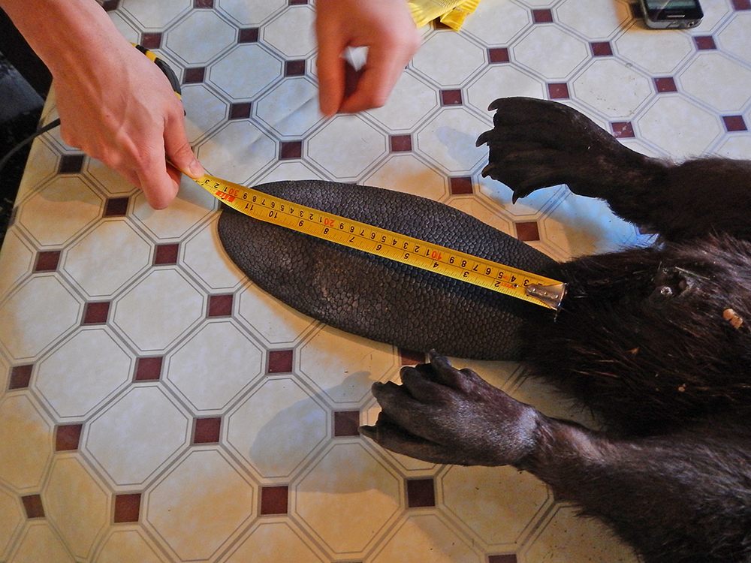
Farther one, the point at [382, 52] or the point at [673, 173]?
The point at [673, 173]
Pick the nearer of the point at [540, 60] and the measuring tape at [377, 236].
The measuring tape at [377, 236]
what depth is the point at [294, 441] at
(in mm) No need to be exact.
Approximately 615 mm
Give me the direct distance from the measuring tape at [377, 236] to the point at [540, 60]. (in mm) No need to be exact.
Approximately 287 mm
